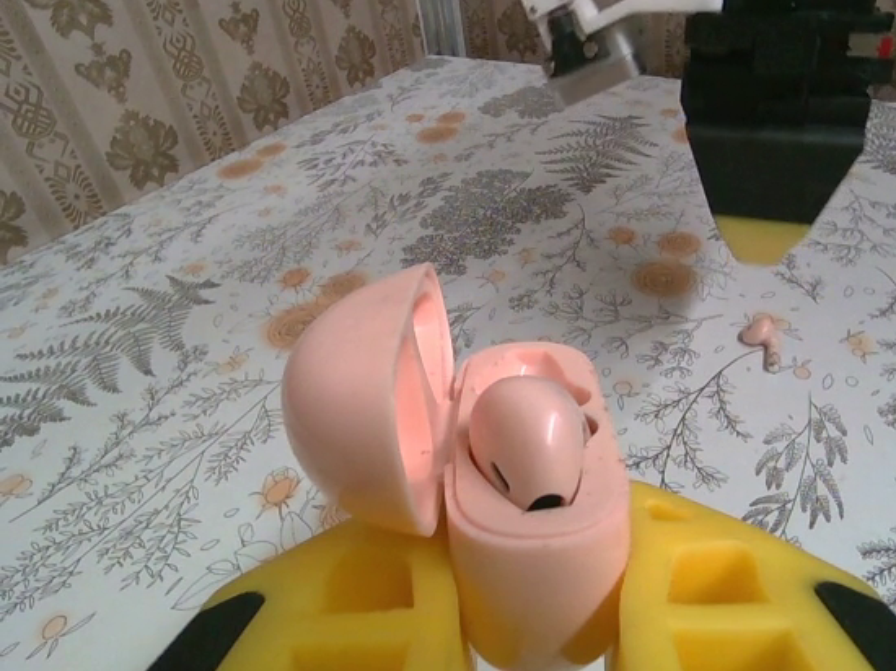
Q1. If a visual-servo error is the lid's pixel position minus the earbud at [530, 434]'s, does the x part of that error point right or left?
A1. Left.

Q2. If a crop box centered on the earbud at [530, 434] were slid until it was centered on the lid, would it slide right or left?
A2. Left.

